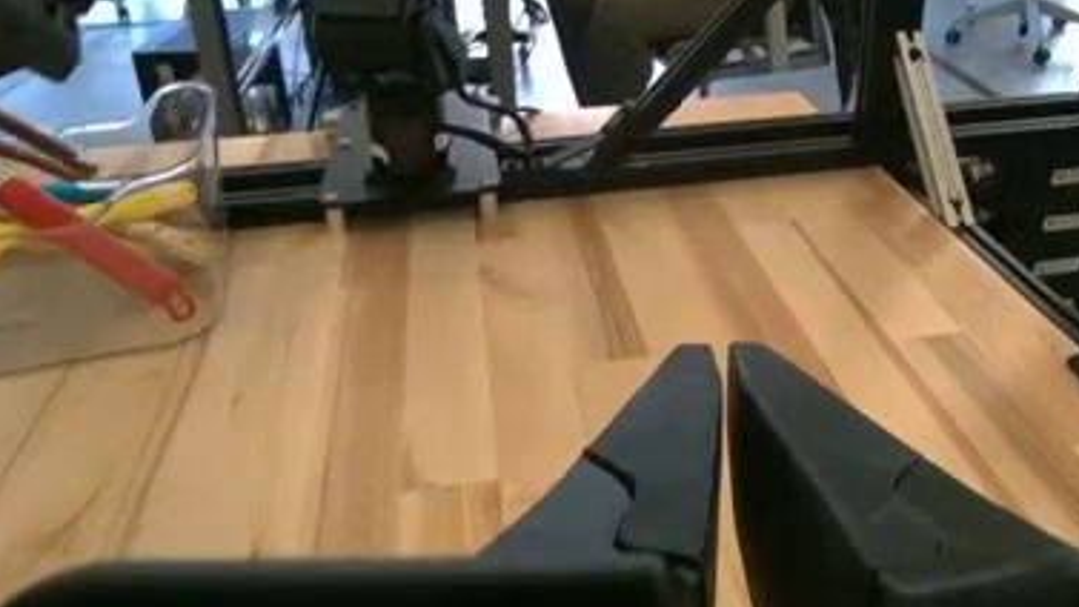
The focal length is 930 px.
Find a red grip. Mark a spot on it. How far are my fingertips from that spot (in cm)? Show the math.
Where the fingertips would meet: at (727, 385), depth: about 11.0 cm
Red grip: at (110, 256), depth: about 51.6 cm
Ahead = object depth - fingertip depth = 51.6 - 11.0 = 40.6 cm
Right of the fingertips: about -30.8 cm
Down from the fingertips: about -0.1 cm
Distance = sqrt(ahead^2 + right^2 + down^2) = sqrt(40.6^2 + (-30.8)^2 + (-0.1)^2) = 51.0 cm
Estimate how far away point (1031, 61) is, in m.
3.657
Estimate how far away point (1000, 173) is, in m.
0.761
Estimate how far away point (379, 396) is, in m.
0.478
